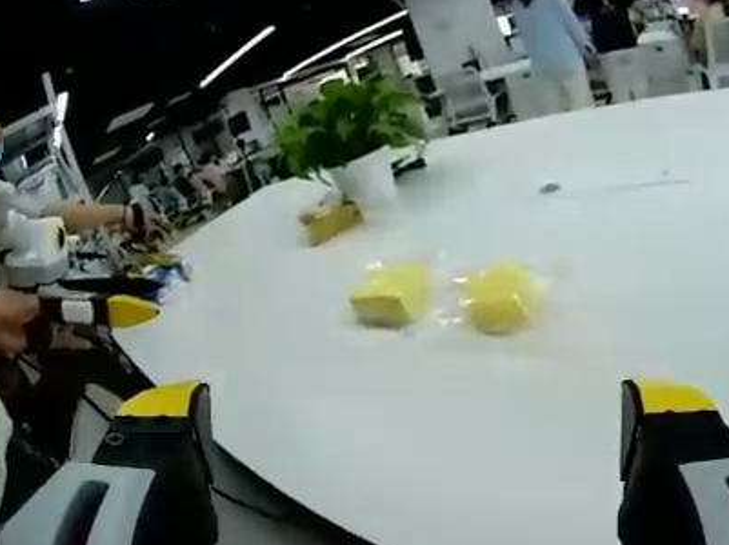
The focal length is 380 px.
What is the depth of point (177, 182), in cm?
513.5
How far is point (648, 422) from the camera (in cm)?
7.6
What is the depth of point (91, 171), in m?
4.25
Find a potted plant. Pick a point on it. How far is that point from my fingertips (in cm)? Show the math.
Where the fingertips would meet: at (447, 375), depth ≈ 12.8 cm
Potted plant: at (342, 133), depth ≈ 78.2 cm
Ahead = object depth - fingertip depth = 78.2 - 12.8 = 65.4 cm
Right of the fingertips ≈ -16.4 cm
Down from the fingertips ≈ -23.6 cm
Total distance = √(ahead² + right² + down²) = √(65.4² + (-16.4)² + (-23.6)²) = 71.4 cm
